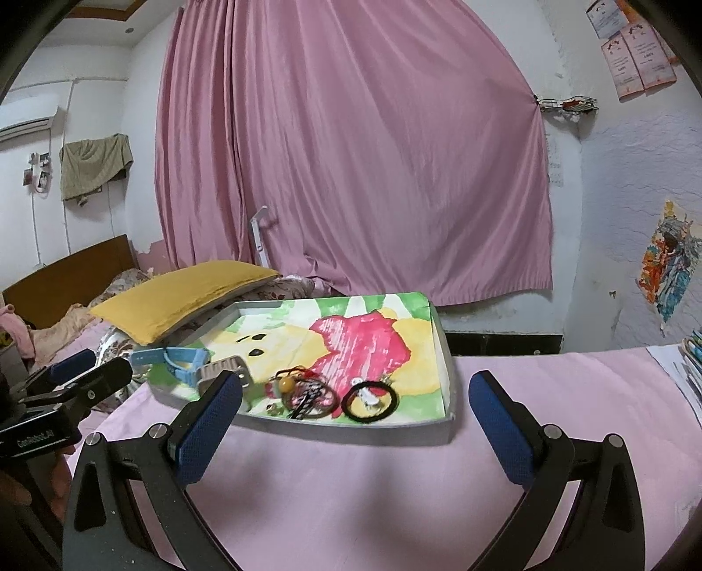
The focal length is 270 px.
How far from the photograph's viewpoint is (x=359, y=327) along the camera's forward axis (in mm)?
395

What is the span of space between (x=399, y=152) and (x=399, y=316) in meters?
0.98

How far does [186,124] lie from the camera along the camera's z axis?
4.103ft

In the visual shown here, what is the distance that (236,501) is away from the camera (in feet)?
0.50

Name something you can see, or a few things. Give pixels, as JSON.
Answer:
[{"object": "tangled bracelets", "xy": [306, 393]}, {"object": "black hair tie", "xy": [370, 402]}]

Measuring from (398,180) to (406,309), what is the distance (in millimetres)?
934

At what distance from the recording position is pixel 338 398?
0.26m

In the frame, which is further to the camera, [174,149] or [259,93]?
[174,149]

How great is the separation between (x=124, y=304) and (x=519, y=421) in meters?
0.83

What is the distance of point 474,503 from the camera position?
0.14 m

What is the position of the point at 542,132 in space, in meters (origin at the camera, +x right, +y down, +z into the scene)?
(0.902, -0.775, 0.862)

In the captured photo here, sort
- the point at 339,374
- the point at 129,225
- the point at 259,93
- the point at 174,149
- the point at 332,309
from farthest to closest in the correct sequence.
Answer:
the point at 129,225 → the point at 174,149 → the point at 259,93 → the point at 332,309 → the point at 339,374

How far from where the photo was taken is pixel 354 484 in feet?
0.56

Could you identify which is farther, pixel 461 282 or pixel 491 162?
pixel 461 282

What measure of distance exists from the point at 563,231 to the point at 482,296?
0.57 m

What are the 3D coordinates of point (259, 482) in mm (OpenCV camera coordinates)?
(-77, 152, 173)

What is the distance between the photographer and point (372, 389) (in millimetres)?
272

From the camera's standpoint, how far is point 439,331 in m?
0.33
